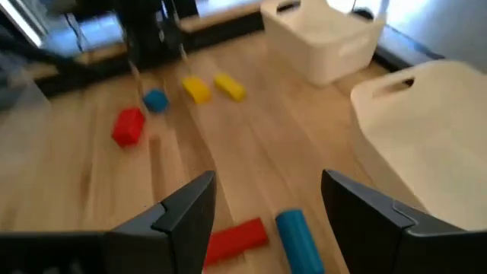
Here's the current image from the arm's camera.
Would the left arm have the shorter reach to the blue cube at (156, 102), if arms stood at the photo's left and right edges? yes
To close the horizontal gap between the yellow block at (227, 84) and the gripper by moving only the yellow block at (227, 84), should it be shifted left or right? right
Sweeping across the image from its left edge, which of the blue cube at (156, 102) or the red bar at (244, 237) would the gripper draw level with first? the blue cube
